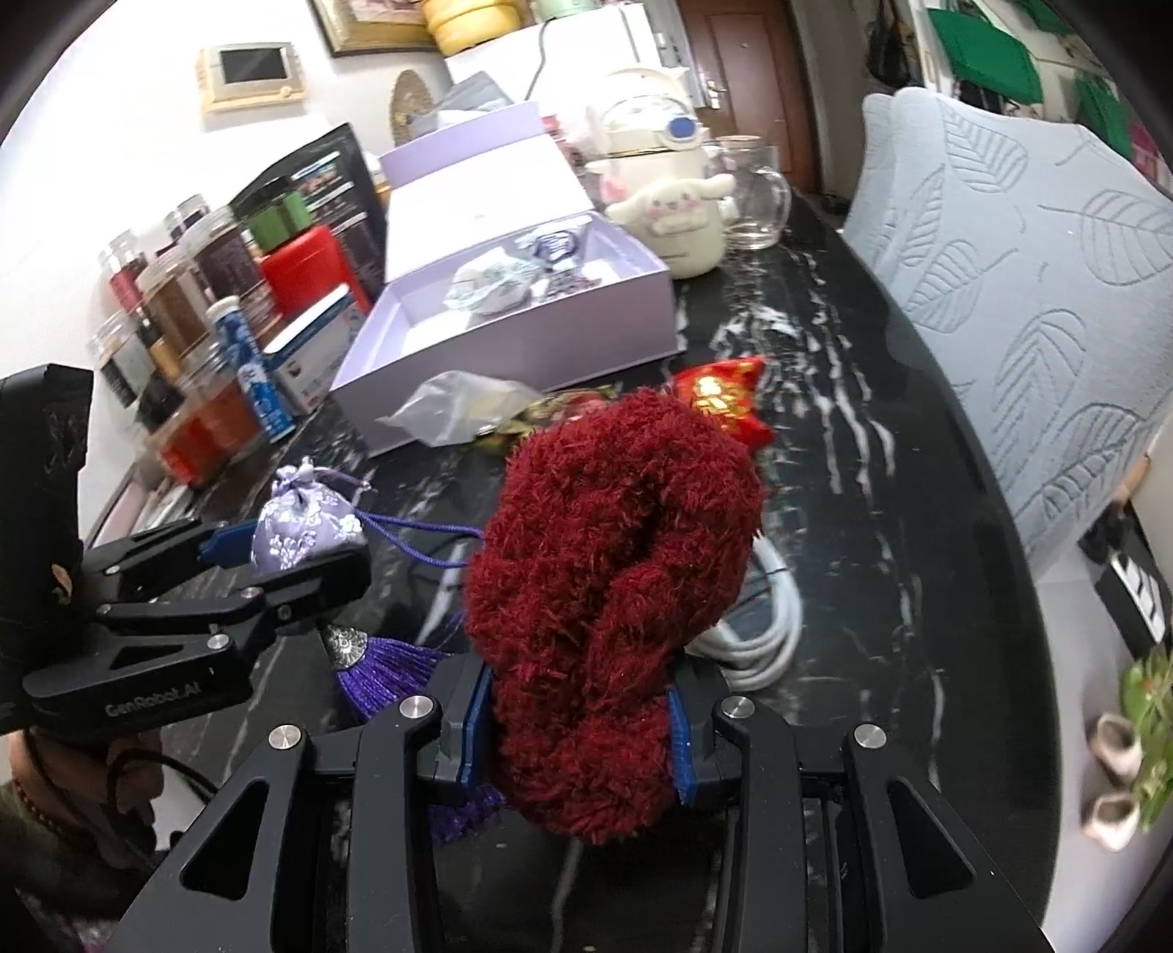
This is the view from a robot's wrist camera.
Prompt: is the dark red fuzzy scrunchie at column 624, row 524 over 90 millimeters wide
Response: no

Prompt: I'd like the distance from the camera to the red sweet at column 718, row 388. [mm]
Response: about 199 millimeters

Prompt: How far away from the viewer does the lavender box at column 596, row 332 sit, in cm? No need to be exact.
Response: about 26 centimeters

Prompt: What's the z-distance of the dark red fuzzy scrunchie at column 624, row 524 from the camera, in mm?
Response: about 87 millimeters

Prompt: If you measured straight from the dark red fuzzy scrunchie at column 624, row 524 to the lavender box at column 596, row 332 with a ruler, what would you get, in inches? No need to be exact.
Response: about 8 inches

